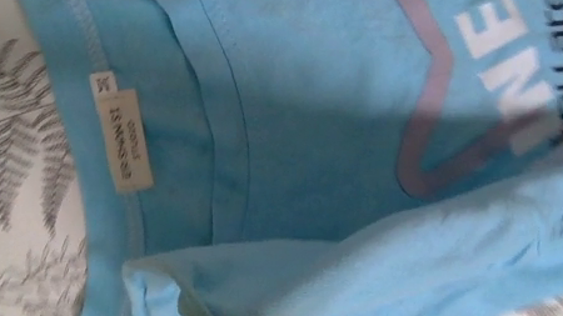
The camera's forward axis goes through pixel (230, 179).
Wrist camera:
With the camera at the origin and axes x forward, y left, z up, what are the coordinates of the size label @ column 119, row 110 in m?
(0.205, 0.047, 0.029)
